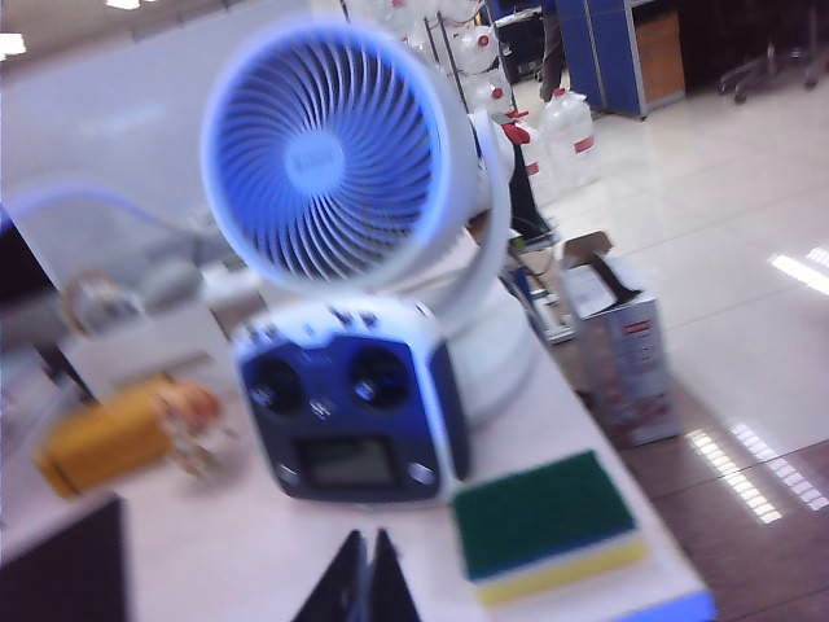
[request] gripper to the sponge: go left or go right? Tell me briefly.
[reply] Going by the photo, right.
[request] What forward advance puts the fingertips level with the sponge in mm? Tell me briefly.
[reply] Still 174 millimetres.
